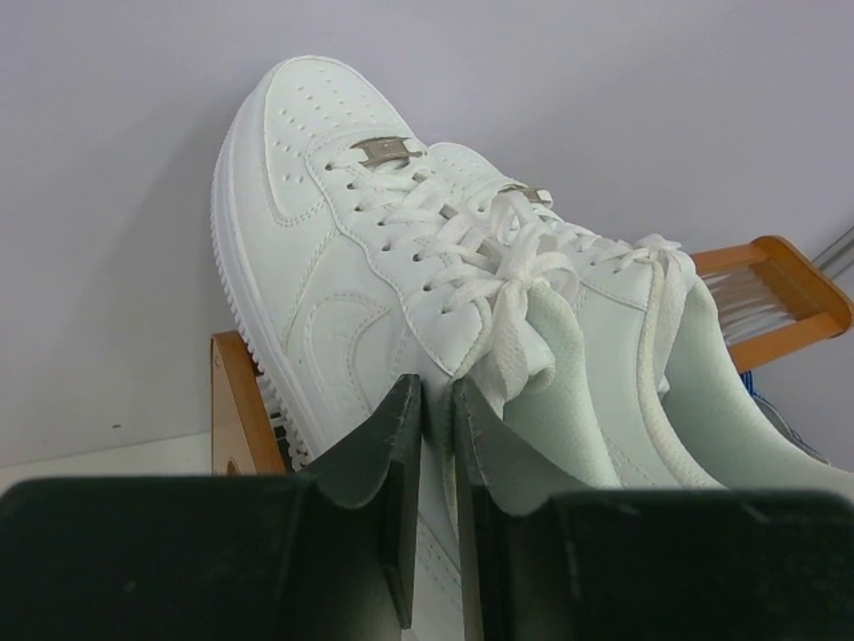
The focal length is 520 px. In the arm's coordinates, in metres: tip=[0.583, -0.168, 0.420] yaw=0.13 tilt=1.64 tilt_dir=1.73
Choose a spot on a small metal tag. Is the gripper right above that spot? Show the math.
Small metal tag: pixel (380, 150)
Spot straight below the gripper: (437, 388)
Gap right in the image ≈ -0.028 m
Gap up in the image ≈ 0.109 m
Image right, in the arm's axes = (cos(yaw), sin(yaw)) = (cos(0.13), sin(0.13)) = (0.992, 0.130)
Image up, in the arm's axes = (-sin(yaw), cos(yaw)) = (-0.130, 0.992)
Move = gap right × image right + gap up × image up = -0.028 × (0.992, 0.130) + 0.109 × (-0.130, 0.992) = (-0.042, 0.104) m
Goal = tip + move = (0.583, -0.168) + (-0.042, 0.104) = (0.541, -0.064) m
Distance to move = √((-0.042)² + 0.104²) = 0.112 m
Lined up (within 0.02 m)? 0.112 ≥ 0.02, so no
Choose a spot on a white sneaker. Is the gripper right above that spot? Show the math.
White sneaker: pixel (657, 306)
Spot straight below the gripper: (437, 388)
Gap right in the image ≈ 0.076 m
Gap up in the image ≈ 0.043 m
Image right, in the arm's axes = (cos(yaw), sin(yaw)) = (cos(0.13), sin(0.13)) = (0.992, 0.130)
Image up, in the arm's axes = (-sin(yaw), cos(yaw)) = (-0.130, 0.992)
Move = gap right × image right + gap up × image up = 0.076 × (0.992, 0.130) + 0.043 × (-0.130, 0.992) = (0.070, 0.053) m
Goal = tip + move = (0.583, -0.168) + (0.070, 0.053) = (0.653, -0.115) m
Distance to move = √(0.070² + 0.053²) = 0.088 m
Lined up (within 0.02 m)? 0.088 ≥ 0.02, so no
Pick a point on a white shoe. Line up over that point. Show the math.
White shoe: pixel (360, 283)
Spot straight below the gripper: (437, 388)
Gap right in the image ≈ -0.026 m
Gap up in the image ≈ 0.044 m
Image right, in the arm's axes = (cos(yaw), sin(yaw)) = (cos(0.13), sin(0.13)) = (0.992, 0.130)
Image up, in the arm's axes = (-sin(yaw), cos(yaw)) = (-0.130, 0.992)
Move = gap right × image right + gap up × image up = -0.026 × (0.992, 0.130) + 0.044 × (-0.130, 0.992) = (-0.032, 0.040) m
Goal = tip + move = (0.583, -0.168) + (-0.032, 0.040) = (0.551, -0.128) m
Distance to move = √((-0.032)² + 0.040²) = 0.051 m
Lined up already (within 0.02 m)? 0.051 ≥ 0.02, so no
